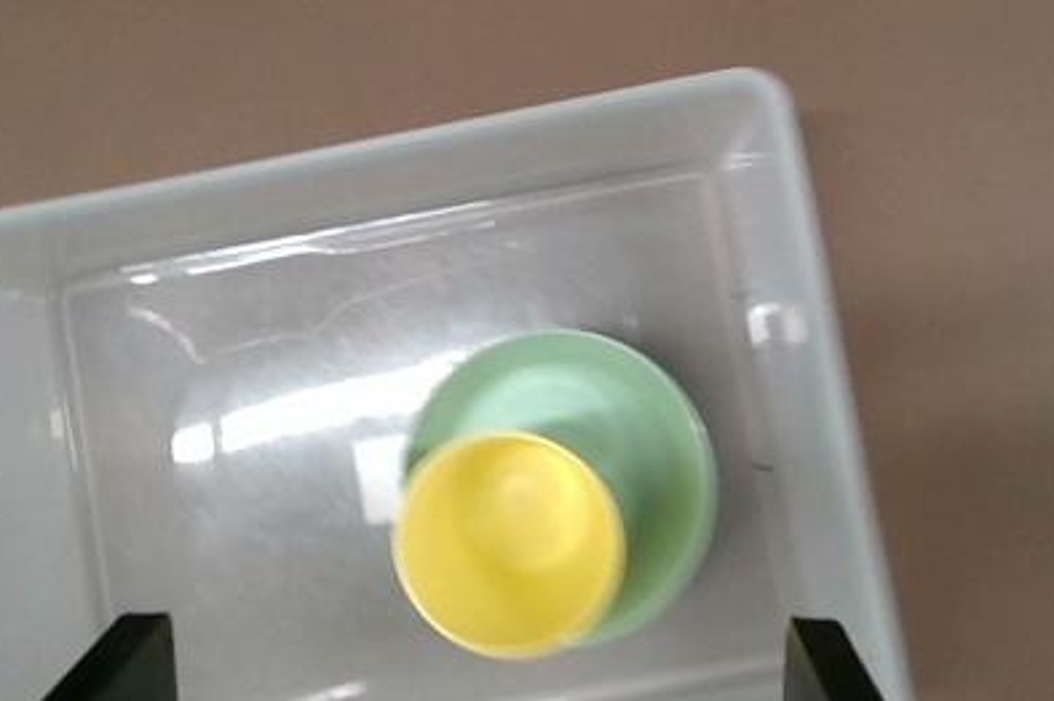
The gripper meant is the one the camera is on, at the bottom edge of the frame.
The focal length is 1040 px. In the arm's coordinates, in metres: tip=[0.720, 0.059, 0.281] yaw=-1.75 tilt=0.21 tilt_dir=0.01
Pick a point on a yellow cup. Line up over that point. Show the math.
Yellow cup: at (512, 544)
Where the gripper would land: (543, 535)
Error right in the image ≈ -0.012 m
Error up in the image ≈ -0.003 m
Image right, in the arm's axes = (cos(yaw), sin(yaw)) = (cos(-1.75), sin(-1.75)) = (-0.178, -0.984)
Image up, in the arm's axes = (-sin(yaw), cos(yaw)) = (0.984, -0.178)
Move = error right × image right + error up × image up = -0.012 × (-0.178, -0.984) + (-0.003) × (0.984, -0.178) = (-0.001, 0.012) m
New position = tip + move = (0.720, 0.059) + (-0.001, 0.012) = (0.719, 0.071) m
Length of the move = √((-0.001)² + 0.012²) = 0.012 m
Lined up before moving (within 0.02 m)? 0.012 < 0.02, so yes
